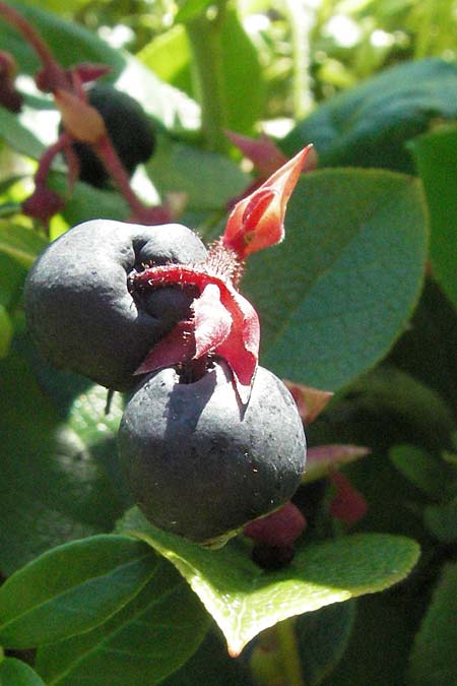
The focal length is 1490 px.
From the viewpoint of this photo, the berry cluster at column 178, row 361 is eight centimetres away.
